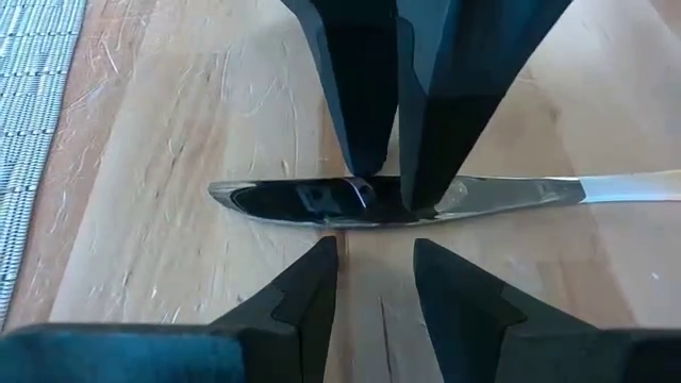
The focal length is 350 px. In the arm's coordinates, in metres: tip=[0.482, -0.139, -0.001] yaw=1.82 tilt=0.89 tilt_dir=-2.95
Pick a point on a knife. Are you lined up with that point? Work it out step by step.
Knife: at (384, 202)
Spot straight below the gripper: (374, 256)
Offset right in the image: about 0.004 m
Offset up in the image: about 0.019 m
Image right, in the arm's axes = (cos(yaw), sin(yaw)) = (cos(1.82), sin(1.82)) = (-0.247, 0.969)
Image up, in the arm's axes = (-sin(yaw), cos(yaw)) = (-0.969, -0.247)
Move = offset right * image right + offset up * image up = 0.004 * (-0.247, 0.969) + 0.019 * (-0.969, -0.247) = (-0.019, -0.001) m
Goal = tip + move = (0.482, -0.139) + (-0.019, -0.001) = (0.463, -0.140) m
Length of the move = sqrt((-0.019)^2 + (-0.001)^2) = 0.019 m
Lined up (within 0.02 m)? 0.019 < 0.02, so yes
